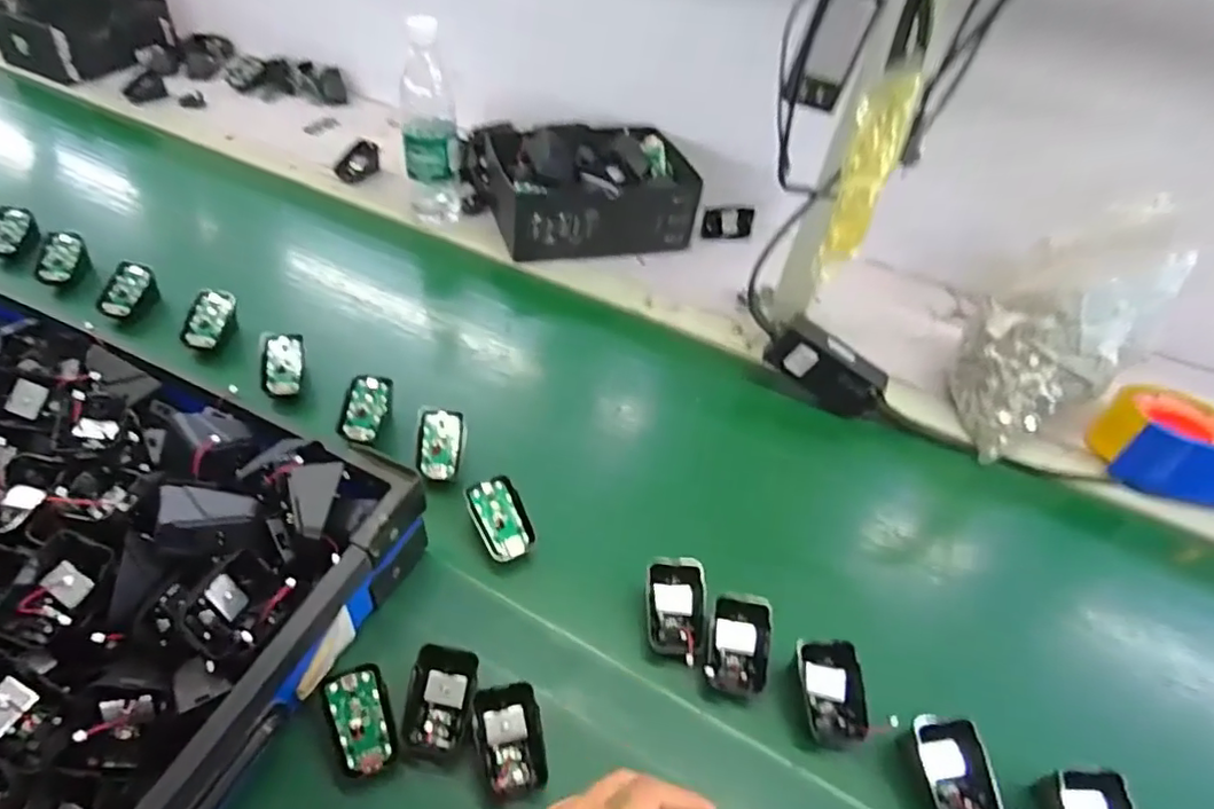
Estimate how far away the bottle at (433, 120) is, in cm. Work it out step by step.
Endpoints: (417, 14), (440, 225)
Actual size ≈ 25.7 cm
Apparent size = √((440 - 417)² + (225 - 14)²) = 212 px
Focal length ≈ 650 px
Distance = focal length · actual size / apparent size = 650 · 25.7 / 212 = 78.8 cm
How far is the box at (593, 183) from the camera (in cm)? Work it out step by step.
Endpoints: (486, 194), (702, 182)
Actual size ≈ 28.2 cm
Apparent size = √((702 - 486)² + (194 - 182)²) = 216 px
Distance = focal length · actual size / apparent size = 650 · 28.2 / 216 = 84.9 cm
